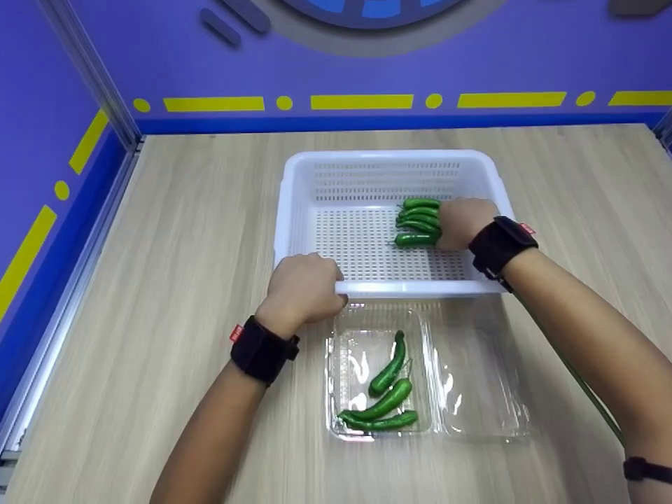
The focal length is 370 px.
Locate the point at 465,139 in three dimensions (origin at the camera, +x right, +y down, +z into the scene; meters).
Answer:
(0.282, -0.246, 0.813)

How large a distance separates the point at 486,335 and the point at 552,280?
6.74 inches

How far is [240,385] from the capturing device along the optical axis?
0.410 meters

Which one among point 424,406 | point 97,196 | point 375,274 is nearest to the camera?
point 424,406

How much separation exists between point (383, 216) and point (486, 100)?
0.364m

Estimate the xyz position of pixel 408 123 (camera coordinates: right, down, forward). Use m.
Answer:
(0.161, -0.286, 0.824)

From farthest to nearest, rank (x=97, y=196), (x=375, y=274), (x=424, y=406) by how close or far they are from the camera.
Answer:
(x=97, y=196)
(x=375, y=274)
(x=424, y=406)

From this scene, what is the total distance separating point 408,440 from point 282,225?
341 mm

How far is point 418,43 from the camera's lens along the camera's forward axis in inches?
27.80

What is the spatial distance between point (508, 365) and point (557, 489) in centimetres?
14.9

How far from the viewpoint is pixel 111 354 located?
550mm

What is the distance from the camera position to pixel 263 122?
2.699 ft

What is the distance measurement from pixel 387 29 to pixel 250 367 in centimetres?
62.8

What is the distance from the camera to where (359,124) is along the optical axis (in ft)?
2.689

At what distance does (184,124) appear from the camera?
831 millimetres

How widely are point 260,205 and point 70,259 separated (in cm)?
37.0

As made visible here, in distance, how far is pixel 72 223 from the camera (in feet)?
2.243

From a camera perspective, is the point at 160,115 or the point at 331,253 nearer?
the point at 331,253

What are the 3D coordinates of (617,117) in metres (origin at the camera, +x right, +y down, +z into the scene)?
(0.607, -0.291, 0.812)

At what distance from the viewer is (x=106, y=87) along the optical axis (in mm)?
742

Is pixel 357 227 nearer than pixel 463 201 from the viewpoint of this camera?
No

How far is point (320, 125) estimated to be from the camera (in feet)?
2.714
